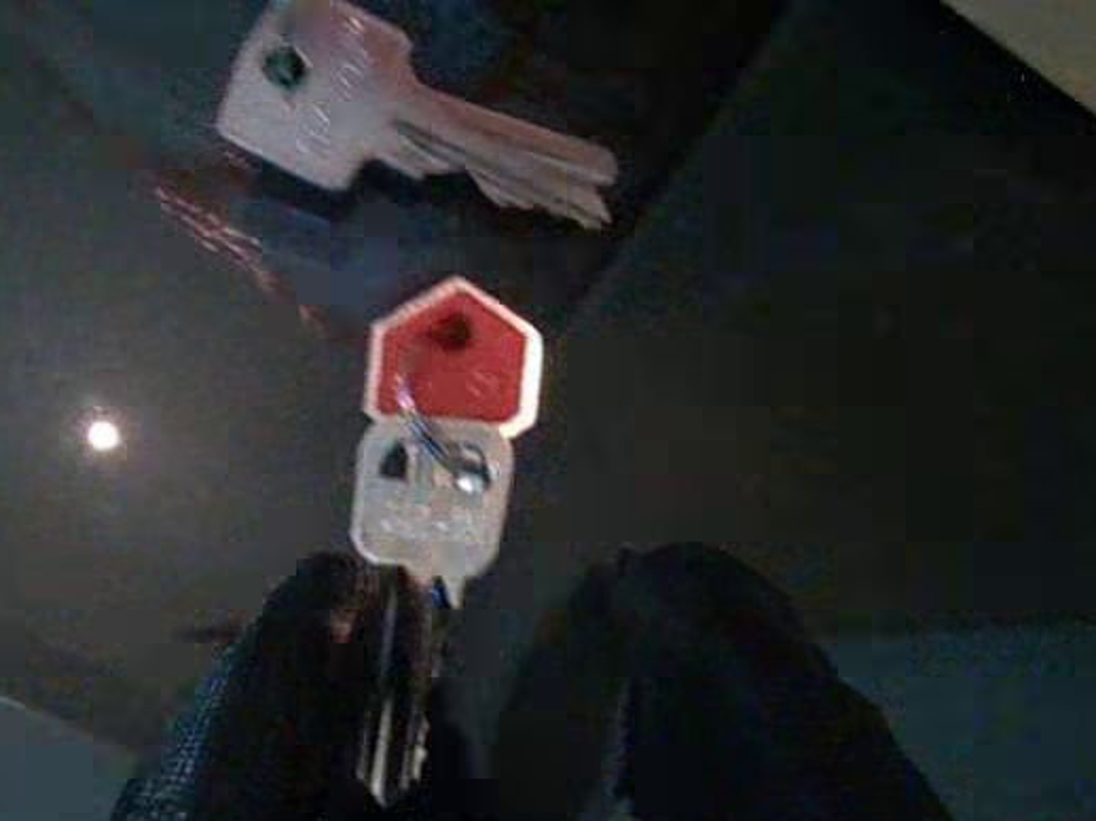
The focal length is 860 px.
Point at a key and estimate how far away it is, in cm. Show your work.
Location: (326, 96)
Opposite edges: (242, 47), (583, 225)
Span in pixels = √((583 − 242)² + (225 − 47)²) = 385 px
Actual span ≈ 5.3 cm
Distance = focal length × actual span / span in pixels = 860 × 5.3 / 385 = 11.8 cm
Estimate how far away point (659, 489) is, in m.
0.124
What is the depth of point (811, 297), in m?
0.125
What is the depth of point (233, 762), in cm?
6.7
